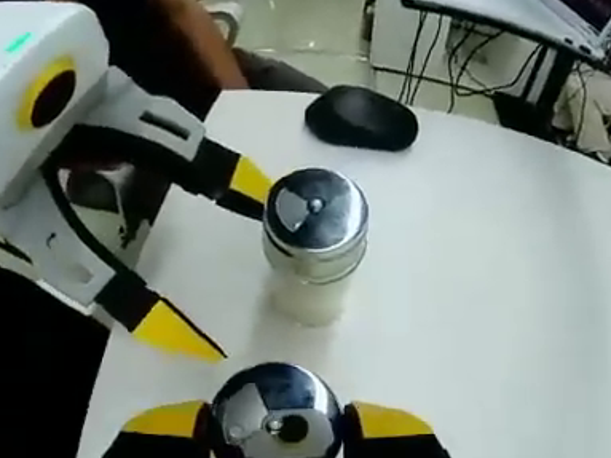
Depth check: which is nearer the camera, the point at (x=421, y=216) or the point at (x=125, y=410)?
the point at (x=125, y=410)
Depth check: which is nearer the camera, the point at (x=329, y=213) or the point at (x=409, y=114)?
the point at (x=329, y=213)
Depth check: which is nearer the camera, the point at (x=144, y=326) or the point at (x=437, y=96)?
the point at (x=144, y=326)
